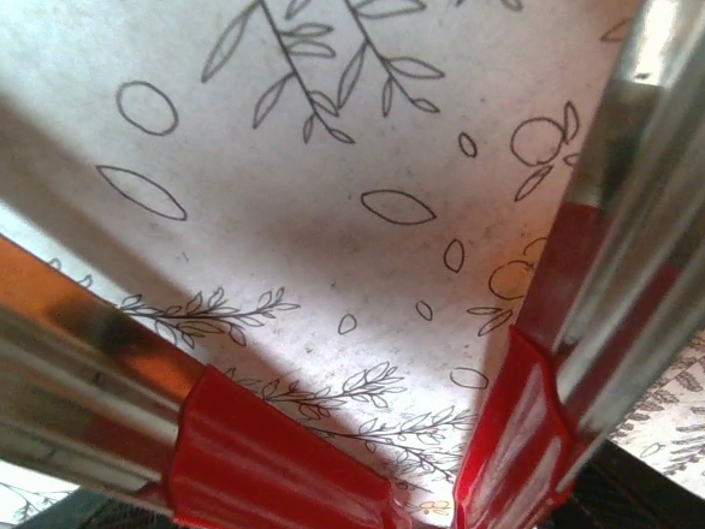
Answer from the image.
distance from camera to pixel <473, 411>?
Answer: approx. 10.0 cm
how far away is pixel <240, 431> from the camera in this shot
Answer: approx. 8.0 cm
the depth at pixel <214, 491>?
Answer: approx. 7.3 cm
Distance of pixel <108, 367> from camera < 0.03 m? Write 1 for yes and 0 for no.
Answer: 0
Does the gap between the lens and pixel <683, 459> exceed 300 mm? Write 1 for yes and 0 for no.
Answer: 0
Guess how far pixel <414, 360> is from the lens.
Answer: approx. 8.5 cm
